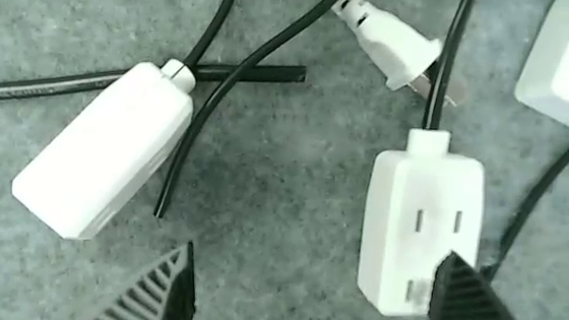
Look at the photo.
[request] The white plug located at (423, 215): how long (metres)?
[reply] around 0.055 metres
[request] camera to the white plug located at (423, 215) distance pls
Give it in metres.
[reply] around 0.134 metres
